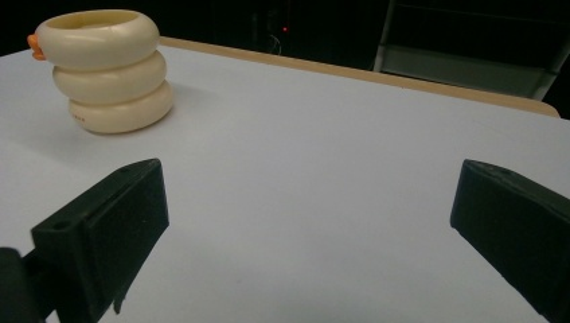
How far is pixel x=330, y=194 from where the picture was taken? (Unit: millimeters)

That's 231 mm.

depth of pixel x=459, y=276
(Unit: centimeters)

Roughly 17.7 cm.

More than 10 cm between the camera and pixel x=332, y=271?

Yes.

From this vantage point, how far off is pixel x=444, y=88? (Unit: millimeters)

It's roughly 436 mm from the lens.

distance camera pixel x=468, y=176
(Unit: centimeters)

About 8.5 cm.

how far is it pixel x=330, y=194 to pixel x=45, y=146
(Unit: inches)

That's roughly 10.7 in.

